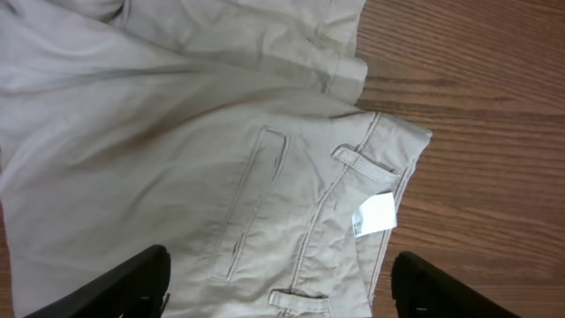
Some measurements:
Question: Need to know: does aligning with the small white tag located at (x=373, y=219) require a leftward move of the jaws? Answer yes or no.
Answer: no

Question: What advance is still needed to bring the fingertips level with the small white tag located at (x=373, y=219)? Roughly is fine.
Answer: About 145 mm.

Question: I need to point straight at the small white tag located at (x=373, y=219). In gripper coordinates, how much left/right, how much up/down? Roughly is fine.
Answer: Right by 85 mm, down by 95 mm.

